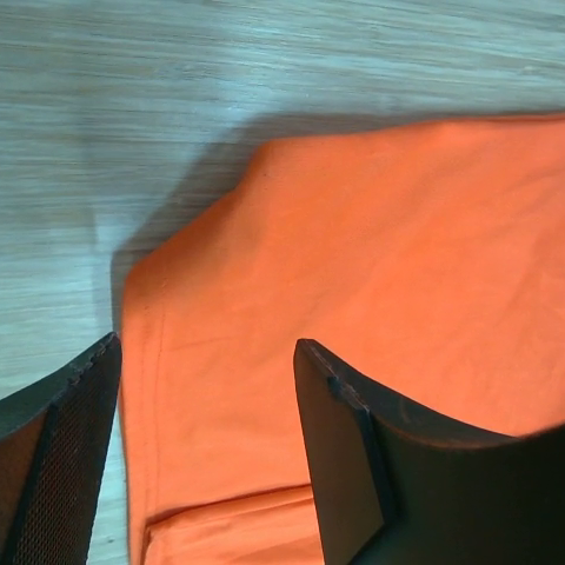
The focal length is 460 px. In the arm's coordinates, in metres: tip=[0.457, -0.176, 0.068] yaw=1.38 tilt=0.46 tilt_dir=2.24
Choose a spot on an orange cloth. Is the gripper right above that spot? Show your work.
Orange cloth: pixel (427, 250)
Going straight down, the gripper lands at: (175, 272)
Gap right in the picture: about 0.127 m
Gap up in the picture: about -0.009 m, ignoring height (the point only appears above the landing spot because of the viewpoint)
Picture right, in the arm's axes = (cos(yaw), sin(yaw)) = (cos(1.38), sin(1.38)) = (0.190, 0.982)
Picture up, in the arm's axes = (-sin(yaw), cos(yaw)) = (-0.982, 0.190)
Move = gap right * picture right + gap up * picture up = 0.127 * (0.190, 0.982) + (-0.009) * (-0.982, 0.190) = (0.033, 0.123) m
Target = tip + move = (0.457, -0.176) + (0.033, 0.123) = (0.490, -0.053) m
Length of the move = sqrt(0.033^2 + 0.123^2) = 0.127 m
Lined up (within 0.02 m)? 0.127 >= 0.02, so no
